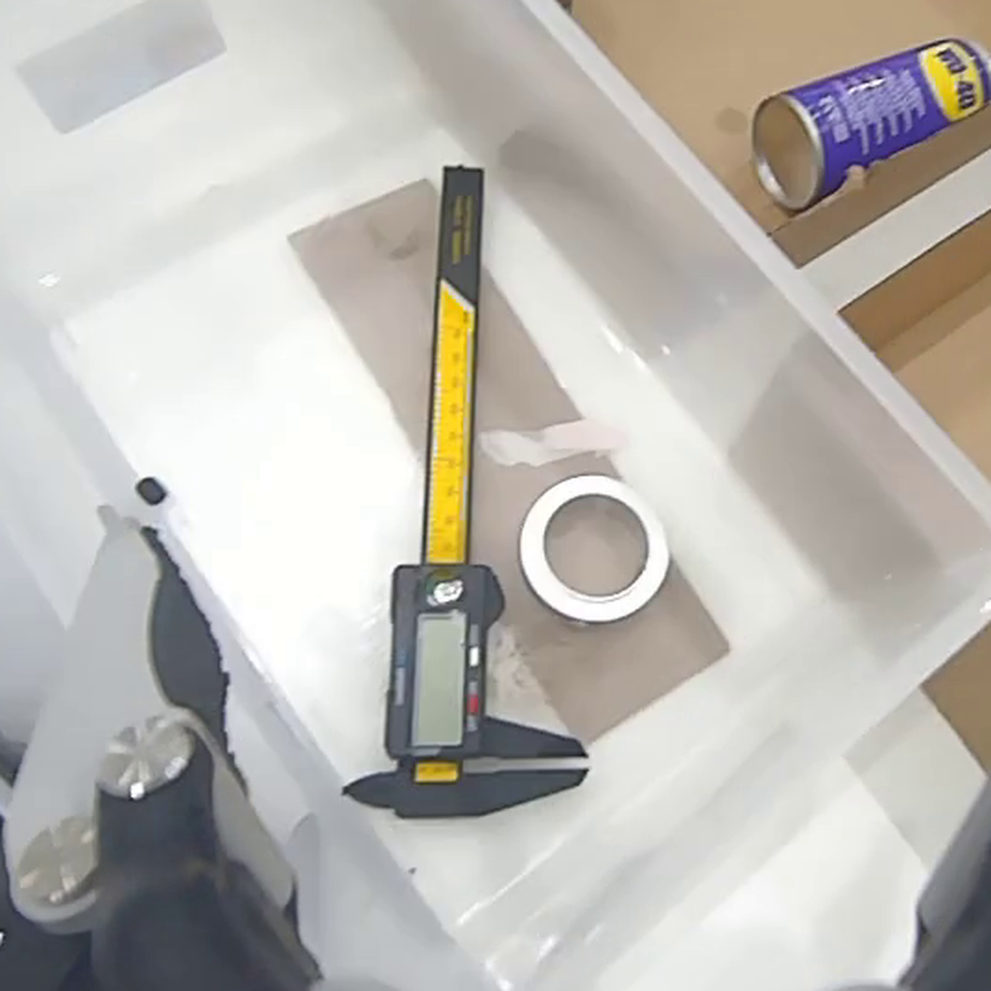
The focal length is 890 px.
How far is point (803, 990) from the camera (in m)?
0.27
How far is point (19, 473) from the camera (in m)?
0.20
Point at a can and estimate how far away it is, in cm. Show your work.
Pixel: (811, 137)
Opposite edges: (755, 169), (979, 48)
Size in the image = sqrt((979 - 755)^2 + (169 - 48)^2) = 255 px
Real size ≈ 10.0 cm
Depth = focal length * real size / size in the image = 890 * 10.0 / 255 = 34.9 cm
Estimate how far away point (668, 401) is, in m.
0.33
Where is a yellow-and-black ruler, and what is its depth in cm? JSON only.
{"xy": [456, 761], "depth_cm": 26.9}
